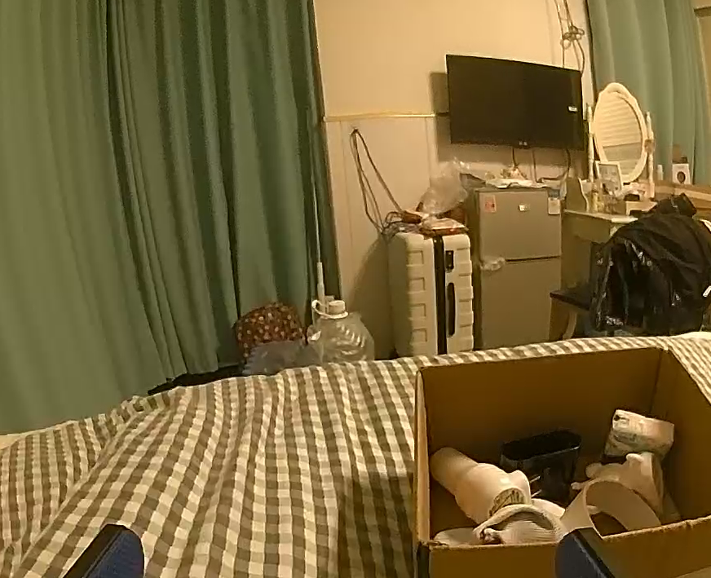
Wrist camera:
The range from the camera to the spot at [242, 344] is 7 feet.
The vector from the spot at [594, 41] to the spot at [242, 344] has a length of 8 feet.
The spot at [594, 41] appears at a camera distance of 7 feet.
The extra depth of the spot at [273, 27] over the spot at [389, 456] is 5 feet.
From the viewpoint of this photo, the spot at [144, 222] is 7 feet away.
